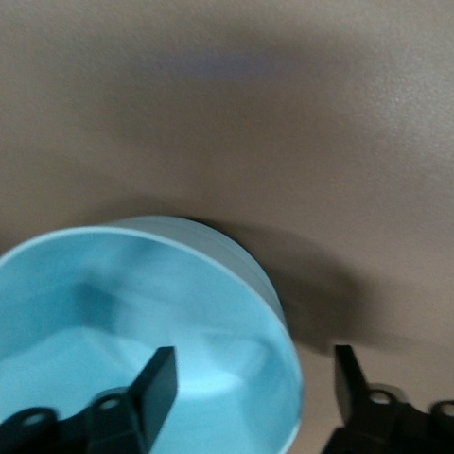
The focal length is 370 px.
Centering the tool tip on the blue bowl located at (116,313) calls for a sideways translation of 6.5 centimeters left.
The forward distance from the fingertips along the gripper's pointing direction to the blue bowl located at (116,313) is 0.9 centimeters.
